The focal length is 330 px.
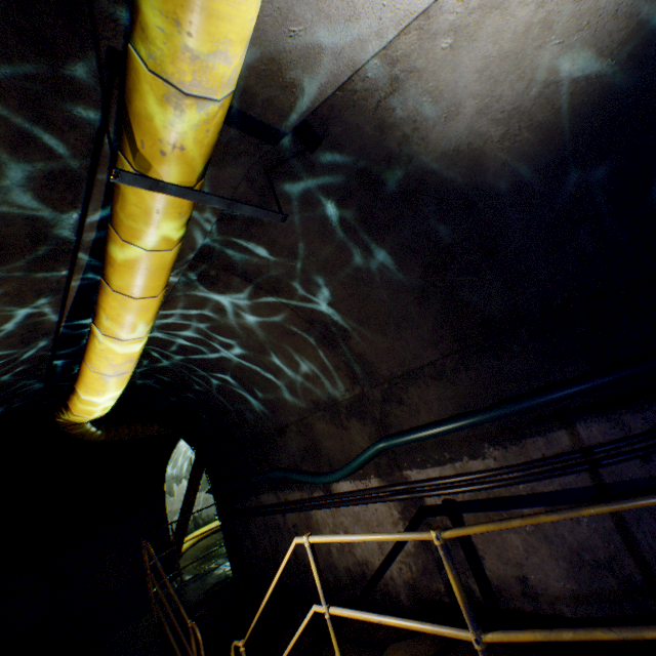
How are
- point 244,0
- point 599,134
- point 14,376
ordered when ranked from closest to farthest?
point 244,0
point 599,134
point 14,376

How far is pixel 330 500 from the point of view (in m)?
4.48

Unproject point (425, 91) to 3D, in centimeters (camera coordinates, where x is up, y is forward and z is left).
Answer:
(153, 212, -63)

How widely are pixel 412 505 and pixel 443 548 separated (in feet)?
6.21

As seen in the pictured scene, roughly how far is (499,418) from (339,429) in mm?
1997

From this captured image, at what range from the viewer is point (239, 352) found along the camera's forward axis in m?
4.53

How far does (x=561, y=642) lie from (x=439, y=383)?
2.04 metres

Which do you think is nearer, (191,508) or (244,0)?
(244,0)

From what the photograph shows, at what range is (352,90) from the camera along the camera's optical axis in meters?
2.05

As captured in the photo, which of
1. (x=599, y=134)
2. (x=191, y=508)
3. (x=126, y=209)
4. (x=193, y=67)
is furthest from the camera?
(x=191, y=508)

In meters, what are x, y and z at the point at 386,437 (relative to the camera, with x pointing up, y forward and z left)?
(-1.21, 3.63, -0.65)

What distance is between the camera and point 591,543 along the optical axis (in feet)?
8.46

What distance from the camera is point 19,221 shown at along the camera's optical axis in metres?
2.07

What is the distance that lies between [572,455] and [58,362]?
5369 mm

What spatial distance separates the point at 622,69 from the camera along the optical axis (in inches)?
86.4

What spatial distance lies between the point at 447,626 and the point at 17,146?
3460 millimetres

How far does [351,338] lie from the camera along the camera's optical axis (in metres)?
3.66

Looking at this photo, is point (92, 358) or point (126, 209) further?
point (92, 358)

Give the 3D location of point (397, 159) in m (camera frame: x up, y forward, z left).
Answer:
(1.25, 2.44, -0.51)

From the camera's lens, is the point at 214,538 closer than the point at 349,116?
No

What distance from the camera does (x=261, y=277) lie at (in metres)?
3.40

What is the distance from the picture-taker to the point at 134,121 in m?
1.50

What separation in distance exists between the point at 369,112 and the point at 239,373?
3.80 m
